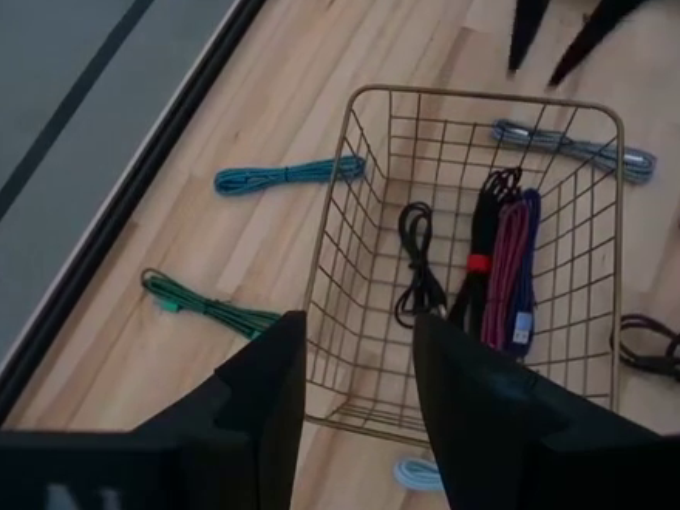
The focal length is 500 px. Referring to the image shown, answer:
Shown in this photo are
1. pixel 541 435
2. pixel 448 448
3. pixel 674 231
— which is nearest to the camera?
pixel 541 435

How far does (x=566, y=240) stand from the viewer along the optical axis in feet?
1.638

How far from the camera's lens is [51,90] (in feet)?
5.650

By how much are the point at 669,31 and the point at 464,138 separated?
26.2cm

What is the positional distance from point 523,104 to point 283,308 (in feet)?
1.123

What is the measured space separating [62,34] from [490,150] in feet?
6.160

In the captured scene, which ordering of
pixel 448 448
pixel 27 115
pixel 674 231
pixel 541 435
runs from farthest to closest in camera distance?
pixel 27 115
pixel 674 231
pixel 448 448
pixel 541 435

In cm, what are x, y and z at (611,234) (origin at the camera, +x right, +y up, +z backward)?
(26.5, 2.0, -49.6)

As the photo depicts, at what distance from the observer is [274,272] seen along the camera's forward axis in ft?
1.702

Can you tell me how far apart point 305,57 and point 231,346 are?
0.355m

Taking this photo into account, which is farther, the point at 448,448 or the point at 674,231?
the point at 674,231

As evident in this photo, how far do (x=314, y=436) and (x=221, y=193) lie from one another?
27.5cm

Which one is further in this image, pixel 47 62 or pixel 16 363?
pixel 47 62

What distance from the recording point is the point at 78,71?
68.28 inches

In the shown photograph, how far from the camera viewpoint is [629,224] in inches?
19.59

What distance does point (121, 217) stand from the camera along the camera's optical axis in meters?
0.552

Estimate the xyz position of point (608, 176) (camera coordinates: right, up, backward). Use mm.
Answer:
(272, 79, -515)

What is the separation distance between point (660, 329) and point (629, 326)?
23mm

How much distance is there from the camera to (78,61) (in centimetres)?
175.1

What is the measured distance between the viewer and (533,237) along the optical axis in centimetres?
49.1

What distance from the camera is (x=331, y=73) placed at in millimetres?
594

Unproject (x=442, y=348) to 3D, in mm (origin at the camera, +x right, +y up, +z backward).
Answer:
(18, -16, -87)

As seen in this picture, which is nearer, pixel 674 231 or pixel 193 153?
pixel 674 231
